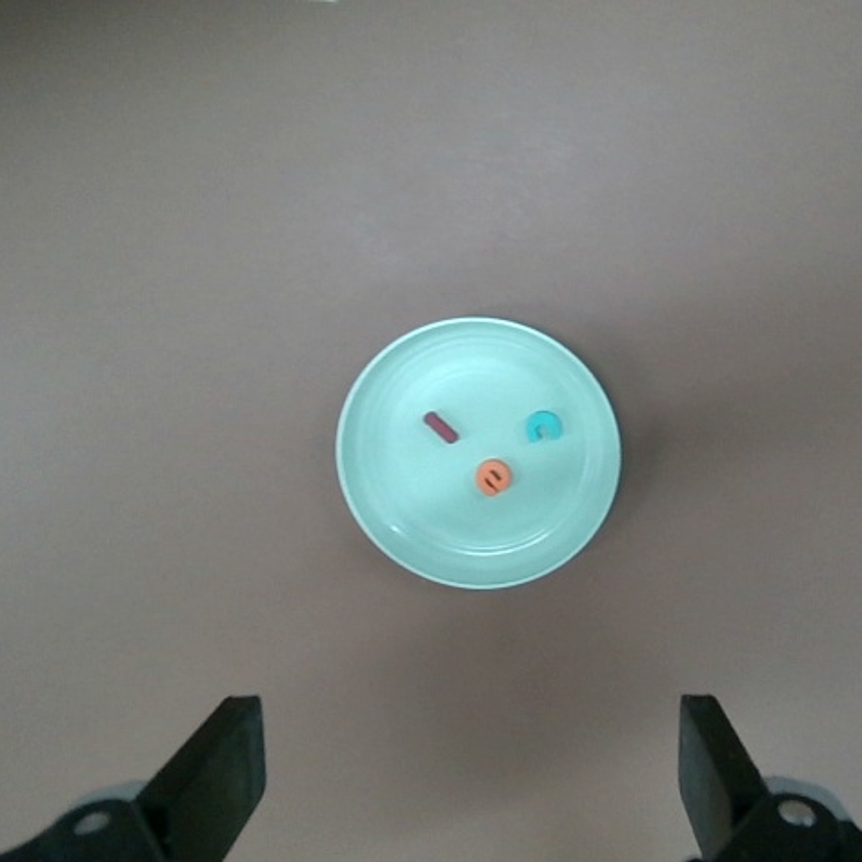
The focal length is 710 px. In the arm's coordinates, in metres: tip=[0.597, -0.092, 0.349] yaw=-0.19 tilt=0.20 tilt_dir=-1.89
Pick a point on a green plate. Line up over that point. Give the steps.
Green plate: pixel (490, 373)
Where the gripper would land: (515, 394)
Error right in the picture: about -0.017 m
Error up in the picture: about 0.014 m
Picture right, in the arm's axes = (cos(yaw), sin(yaw)) = (cos(-0.19), sin(-0.19)) = (0.982, -0.189)
Picture up, in the arm's axes = (-sin(yaw), cos(yaw)) = (0.189, 0.982)
Move = error right * picture right + error up * picture up = -0.017 * (0.982, -0.189) + 0.014 * (0.189, 0.982) = (-0.014, 0.017) m
Goal = tip + move = (0.597, -0.092) + (-0.014, 0.017) = (0.583, -0.075) m
Length of the move = sqrt((-0.014)^2 + 0.017^2) = 0.022 m
Lined up to begin with (within 0.02 m)? 0.022 >= 0.02, so no
